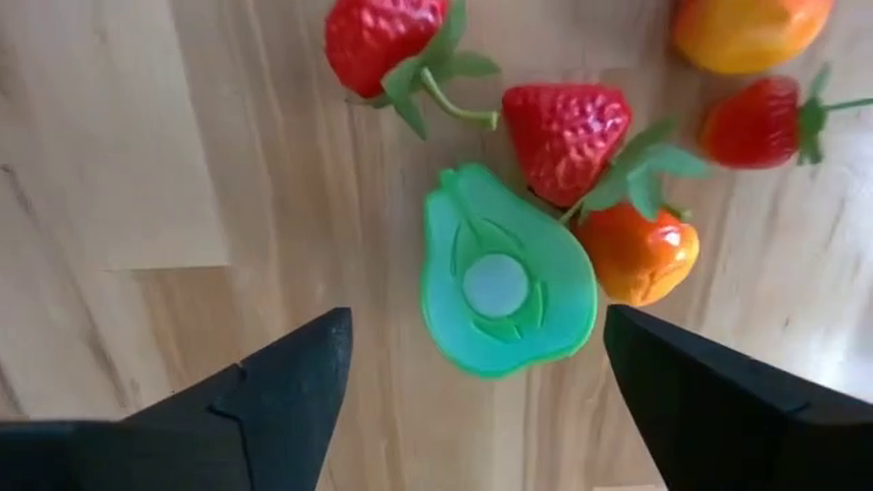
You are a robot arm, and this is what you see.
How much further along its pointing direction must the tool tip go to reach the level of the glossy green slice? About 0.5 inches along the axis.
